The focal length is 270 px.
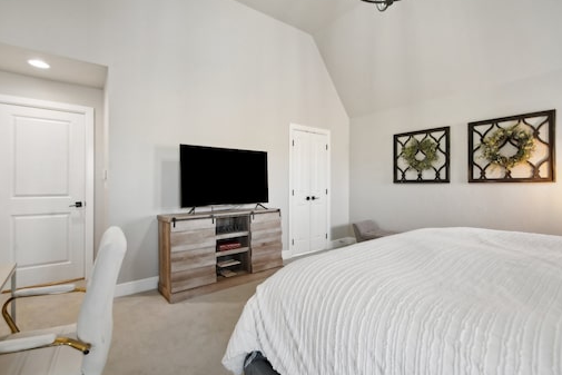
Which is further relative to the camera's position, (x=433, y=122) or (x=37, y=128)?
(x=433, y=122)

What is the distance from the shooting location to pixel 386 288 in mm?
1021

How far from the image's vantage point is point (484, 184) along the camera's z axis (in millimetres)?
3794

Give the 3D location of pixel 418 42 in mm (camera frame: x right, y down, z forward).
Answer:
(1831, -1939, 3800)

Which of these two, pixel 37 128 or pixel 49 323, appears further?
pixel 37 128

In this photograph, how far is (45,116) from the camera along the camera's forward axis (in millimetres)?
2878

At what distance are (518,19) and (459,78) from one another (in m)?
0.81

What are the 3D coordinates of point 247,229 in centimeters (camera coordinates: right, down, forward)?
(-42, 52, 325)

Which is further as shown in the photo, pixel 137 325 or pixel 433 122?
pixel 433 122

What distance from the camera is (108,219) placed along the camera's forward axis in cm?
268

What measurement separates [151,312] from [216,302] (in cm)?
60

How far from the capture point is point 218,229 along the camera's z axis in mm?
3281

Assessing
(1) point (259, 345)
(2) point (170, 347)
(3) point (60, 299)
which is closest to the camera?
(1) point (259, 345)

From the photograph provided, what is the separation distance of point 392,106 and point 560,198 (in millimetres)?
2429

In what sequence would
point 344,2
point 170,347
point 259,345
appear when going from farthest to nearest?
point 344,2, point 170,347, point 259,345

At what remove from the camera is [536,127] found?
11.3ft

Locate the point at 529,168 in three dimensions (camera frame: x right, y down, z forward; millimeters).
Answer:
(3000, -224, 3491)

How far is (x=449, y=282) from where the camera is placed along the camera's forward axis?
1143 millimetres

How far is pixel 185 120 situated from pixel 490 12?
12.0 ft

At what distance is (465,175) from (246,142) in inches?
122

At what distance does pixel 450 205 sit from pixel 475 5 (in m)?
2.47

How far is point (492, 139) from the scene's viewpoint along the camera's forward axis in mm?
3682

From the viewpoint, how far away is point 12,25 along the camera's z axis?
2.22m
